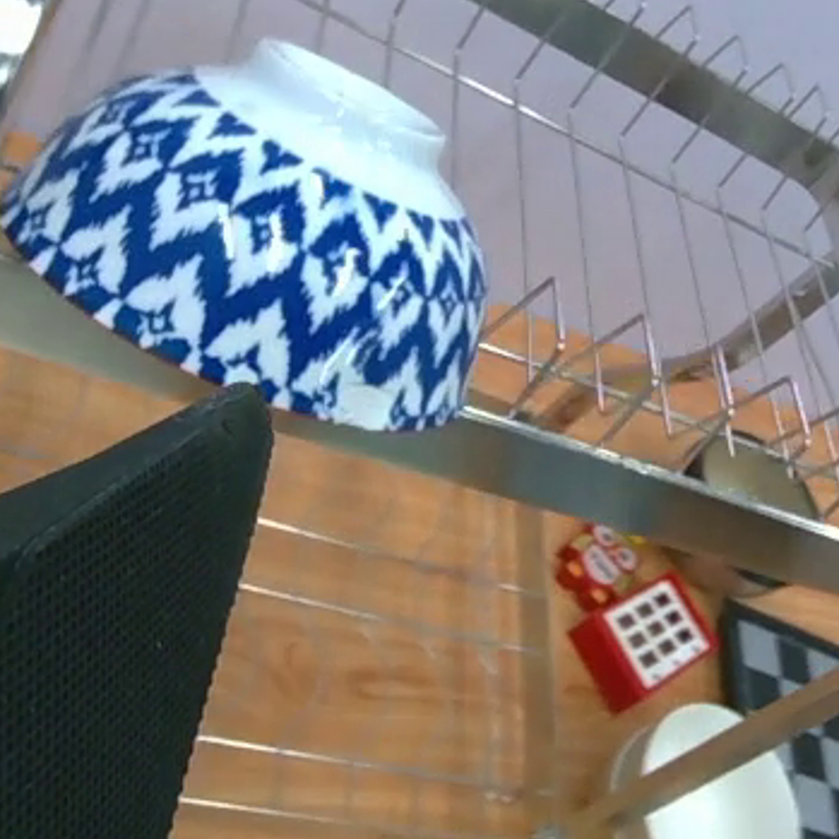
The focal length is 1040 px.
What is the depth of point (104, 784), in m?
0.098
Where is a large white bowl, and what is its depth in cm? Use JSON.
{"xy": [234, 212], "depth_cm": 20.4}
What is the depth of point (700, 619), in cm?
76.1
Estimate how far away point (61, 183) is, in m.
0.207
